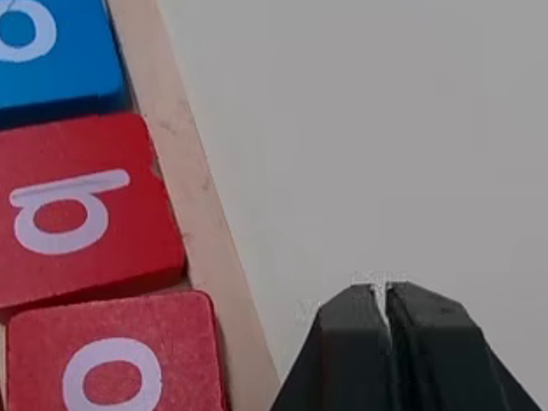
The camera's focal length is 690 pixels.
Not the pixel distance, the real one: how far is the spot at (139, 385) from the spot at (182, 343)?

~0.4 inches

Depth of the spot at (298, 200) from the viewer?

~5.5 inches

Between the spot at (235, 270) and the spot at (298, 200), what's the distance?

~0.9 inches

